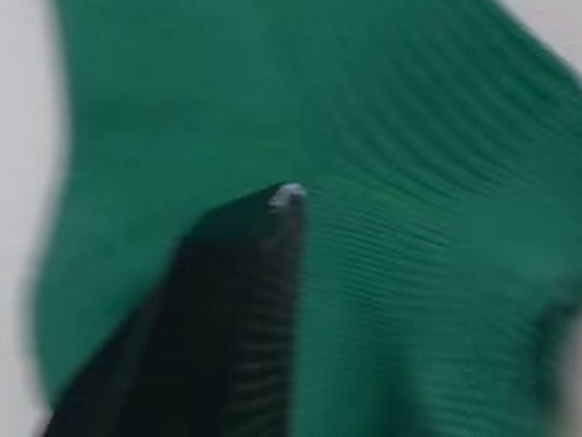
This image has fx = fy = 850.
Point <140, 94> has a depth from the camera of 17 cm.
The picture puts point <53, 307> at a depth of 15 cm.
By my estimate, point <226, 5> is 17 cm from the camera.
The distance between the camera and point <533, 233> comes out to 14 cm.
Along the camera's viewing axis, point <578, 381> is 13 cm out.
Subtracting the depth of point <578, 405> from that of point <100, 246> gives 2 cm.
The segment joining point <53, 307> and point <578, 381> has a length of 9 cm.
